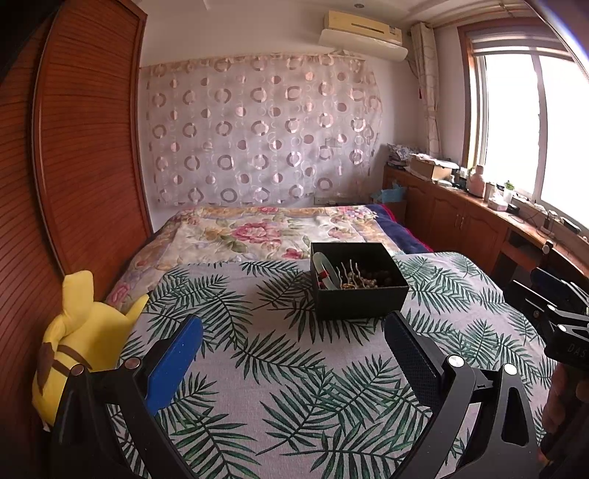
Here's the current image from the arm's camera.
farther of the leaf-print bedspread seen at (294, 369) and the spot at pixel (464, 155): spot at pixel (464, 155)
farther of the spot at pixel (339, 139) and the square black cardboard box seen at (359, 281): spot at pixel (339, 139)
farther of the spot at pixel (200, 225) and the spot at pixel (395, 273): spot at pixel (200, 225)
